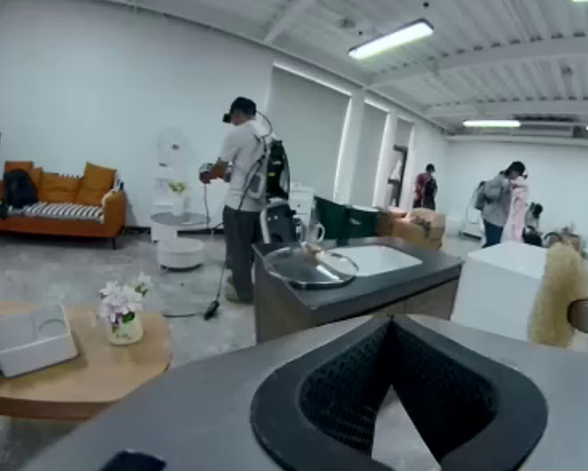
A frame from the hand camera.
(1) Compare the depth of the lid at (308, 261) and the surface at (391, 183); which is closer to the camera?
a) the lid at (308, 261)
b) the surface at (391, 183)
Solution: a
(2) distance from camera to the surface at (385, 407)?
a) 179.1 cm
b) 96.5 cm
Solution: b
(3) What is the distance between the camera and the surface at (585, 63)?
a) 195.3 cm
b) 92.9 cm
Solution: b
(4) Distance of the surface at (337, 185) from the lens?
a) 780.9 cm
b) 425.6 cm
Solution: b
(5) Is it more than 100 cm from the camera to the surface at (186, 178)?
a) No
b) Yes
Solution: b
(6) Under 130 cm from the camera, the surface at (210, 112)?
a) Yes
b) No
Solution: b
